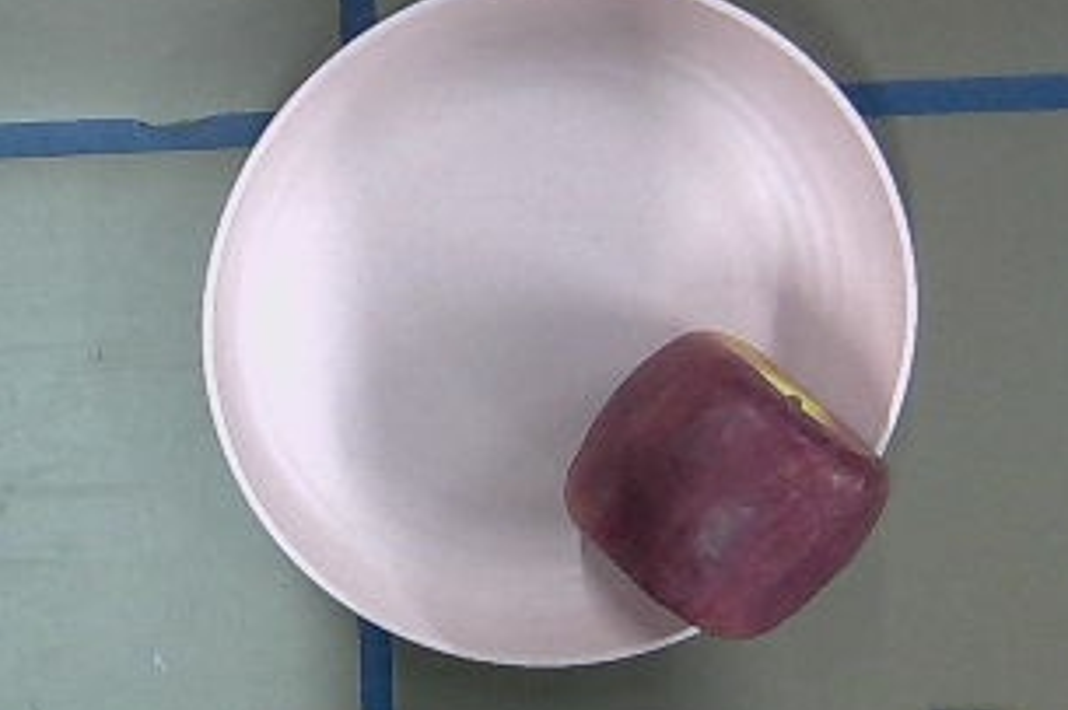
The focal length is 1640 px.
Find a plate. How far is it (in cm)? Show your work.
Location: (558, 173)
Edge pixels: (291, 557), (808, 59)
Size in the image = √((808 - 291)² + (557 - 59)²) = 718 px
Real size ≈ 19.4 cm
Depth = focal length × real size / size in the image = 1640 × 19.4 / 718 = 44.3 cm
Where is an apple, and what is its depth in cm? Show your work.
Location: (719, 487)
Edge pixels: (613, 393), (827, 579)
Size in the image = √((827 - 613)² + (579 - 393)²) = 284 px
Real size ≈ 7.2 cm
Depth = focal length × real size / size in the image = 1640 × 7.2 / 284 = 41.6 cm
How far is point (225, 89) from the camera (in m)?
0.460
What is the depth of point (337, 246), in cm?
46.6
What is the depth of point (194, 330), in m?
0.477
